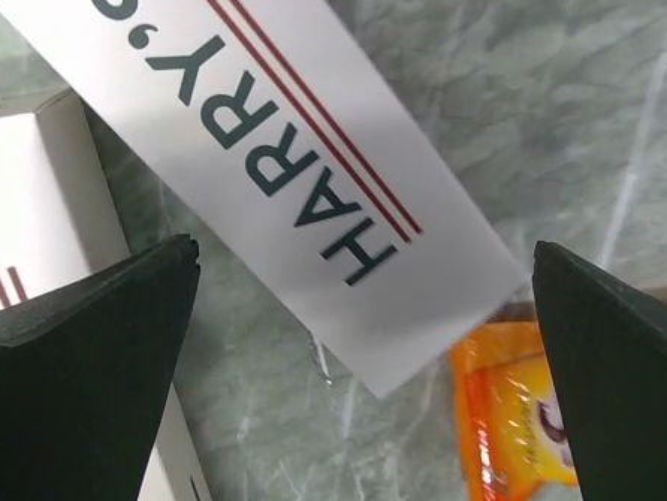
1. how much distance between gripper fingers and the orange pack at (513, 441)
[cm] Just the number.
9.7
